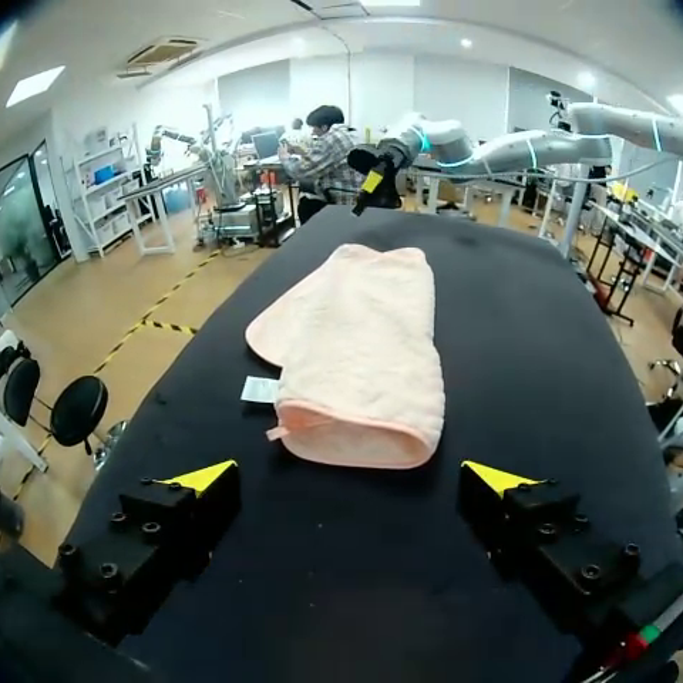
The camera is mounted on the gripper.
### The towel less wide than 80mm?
No

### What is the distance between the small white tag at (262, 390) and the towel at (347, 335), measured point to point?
Around 113mm

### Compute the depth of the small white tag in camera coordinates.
Around 311mm

